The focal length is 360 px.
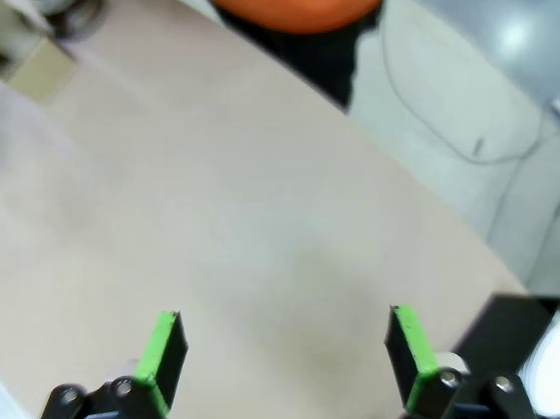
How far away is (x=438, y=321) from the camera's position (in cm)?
38.6

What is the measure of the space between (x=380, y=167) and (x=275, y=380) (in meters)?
0.27

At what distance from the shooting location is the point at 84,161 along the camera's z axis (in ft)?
1.40

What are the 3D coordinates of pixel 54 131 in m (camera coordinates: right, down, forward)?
(-0.311, -0.112, 0.433)

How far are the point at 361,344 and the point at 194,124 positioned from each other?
0.32 metres

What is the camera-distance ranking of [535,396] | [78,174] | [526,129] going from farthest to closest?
[526,129] → [78,174] → [535,396]

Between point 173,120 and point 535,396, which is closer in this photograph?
point 535,396

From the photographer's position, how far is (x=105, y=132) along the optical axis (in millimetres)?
430

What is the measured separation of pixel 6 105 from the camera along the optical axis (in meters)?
0.44

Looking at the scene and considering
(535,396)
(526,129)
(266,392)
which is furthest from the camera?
(526,129)

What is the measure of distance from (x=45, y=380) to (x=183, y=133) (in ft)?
1.25

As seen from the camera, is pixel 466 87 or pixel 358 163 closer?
pixel 358 163

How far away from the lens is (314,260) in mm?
401

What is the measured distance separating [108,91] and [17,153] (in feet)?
0.55

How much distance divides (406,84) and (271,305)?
1305 mm

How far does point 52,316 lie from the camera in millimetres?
396

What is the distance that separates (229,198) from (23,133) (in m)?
0.33

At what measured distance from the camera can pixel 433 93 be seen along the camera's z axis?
1399 mm

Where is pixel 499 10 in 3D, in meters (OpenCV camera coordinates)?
(1.178, -1.076, 1.497)

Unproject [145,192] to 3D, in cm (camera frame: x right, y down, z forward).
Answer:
(-16.1, -2.1, 41.7)

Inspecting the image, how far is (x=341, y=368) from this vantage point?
381mm

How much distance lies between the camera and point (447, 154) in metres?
1.35
